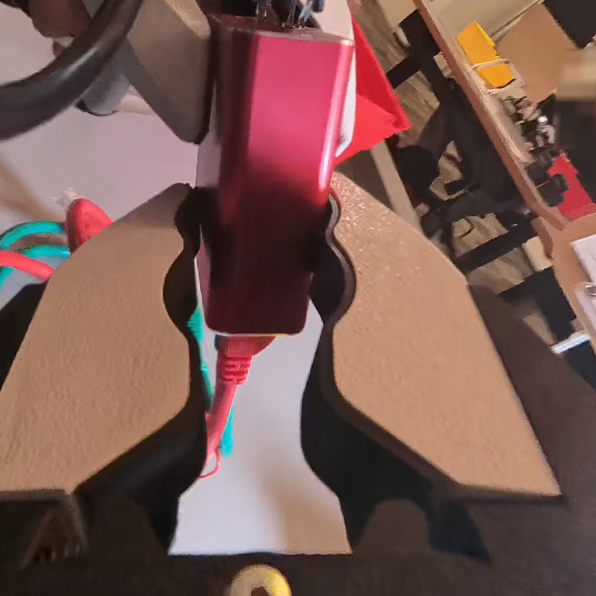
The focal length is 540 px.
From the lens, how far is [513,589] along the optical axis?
0.185ft

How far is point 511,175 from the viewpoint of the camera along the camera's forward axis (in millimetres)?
1747

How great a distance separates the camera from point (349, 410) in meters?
0.075

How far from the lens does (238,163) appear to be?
10.2 centimetres

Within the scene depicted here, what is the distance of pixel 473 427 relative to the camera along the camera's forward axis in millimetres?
75

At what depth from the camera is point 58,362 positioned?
0.257ft

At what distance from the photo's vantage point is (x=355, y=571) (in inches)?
2.23

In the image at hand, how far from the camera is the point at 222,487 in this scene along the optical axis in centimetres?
29.7
